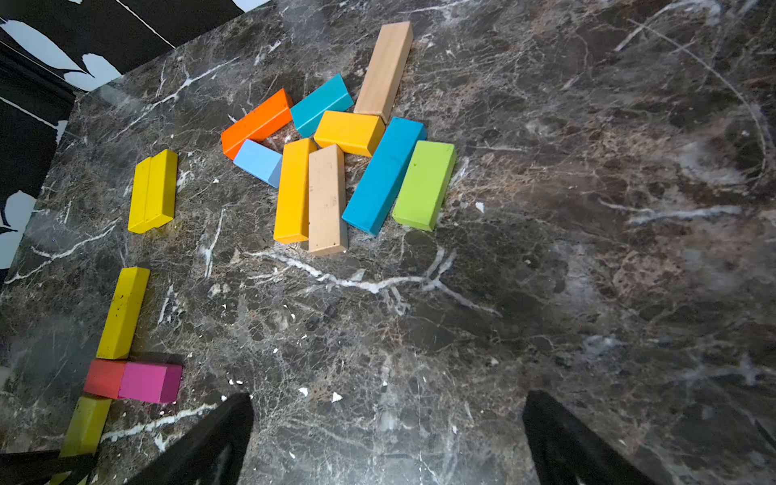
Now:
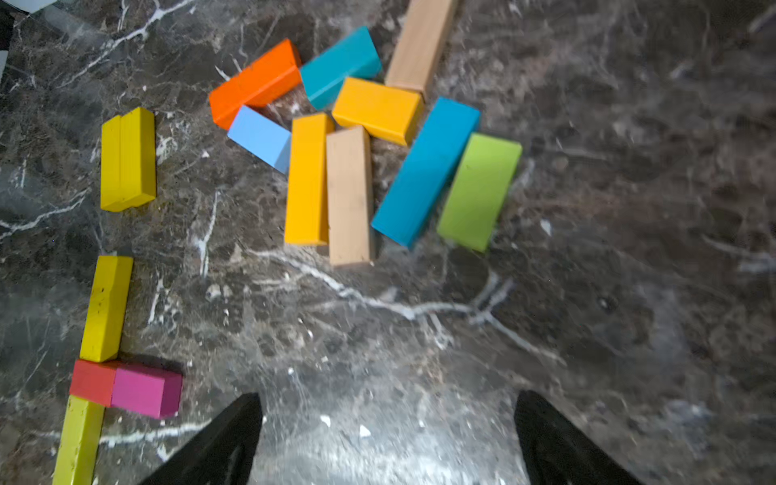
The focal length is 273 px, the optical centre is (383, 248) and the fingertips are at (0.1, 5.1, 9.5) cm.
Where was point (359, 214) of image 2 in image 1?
[332, 209]
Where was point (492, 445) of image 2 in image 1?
[444, 394]
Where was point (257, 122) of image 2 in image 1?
[257, 150]
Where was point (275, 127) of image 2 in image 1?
[271, 152]
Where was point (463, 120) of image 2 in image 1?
[411, 131]
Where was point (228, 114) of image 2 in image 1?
[235, 146]
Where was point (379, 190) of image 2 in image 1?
[350, 193]
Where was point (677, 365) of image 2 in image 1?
[590, 305]
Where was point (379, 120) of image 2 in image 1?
[348, 138]
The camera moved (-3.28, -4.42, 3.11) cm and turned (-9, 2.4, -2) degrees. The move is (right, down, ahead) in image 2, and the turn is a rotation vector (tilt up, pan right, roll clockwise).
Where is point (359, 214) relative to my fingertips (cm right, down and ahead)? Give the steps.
Match in image 1: (332, 209)
Lens distortion: small
With the camera's turn undone = (332, 209) rotated by (9, -2.4, 2) degrees = (320, 161)
Shift in y = 161 - 214 = -53 px
Pixels from centre = 161 - 248 = -87 px
Depth = (focal length × move down - pixels from centre × move ahead) / shift = (273 × (-4.42) - (-87) × 3.11) / (-53) = (-1206.66 - (-270.57)) / (-53) = -936.09 / (-53) = 17.7 cm
Right of the camera = (x - centre x) × depth / focal length = (359 - 383) × 17.7 / 273 = -1.6 cm
Down from the camera = (y - centre y) × depth / focal length = (214 - 248) × 17.7 / 273 = -2.2 cm
Offset = (right, down, depth) - fingertips = (-1.6, -2.2, 17.7) - (0.1, 5.1, 9.5) = (-1.7, -7.3, 8.2) cm
Would closing now pinch that exact spot? no
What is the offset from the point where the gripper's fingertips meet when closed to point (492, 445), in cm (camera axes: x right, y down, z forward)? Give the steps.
Match in image 1: (444, 394)
Lens distortion: small
With the camera's turn undone = (444, 394) rotated by (9, -2.4, 2) degrees = (424, 344)
Shift in y = 344 - 445 = -101 px
Pixels from centre = 344 - 248 = 96 px
Depth = (focal length × move down - pixels from centre × move ahead) / shift = (273 × (-4.42) - 96 × 3.11) / (-101) = (-1206.66 - 298.56) / (-101) = -1505.22 / (-101) = 14.9 cm
Right of the camera ≈ 6.0 cm
Down from the camera ≈ 10.0 cm
Offset = (right, down, depth) - fingertips = (6.0, 10.0, 14.9) - (0.1, 5.1, 9.5) = (5.9, 4.9, 5.4) cm
Would closing now pinch that exact spot? no
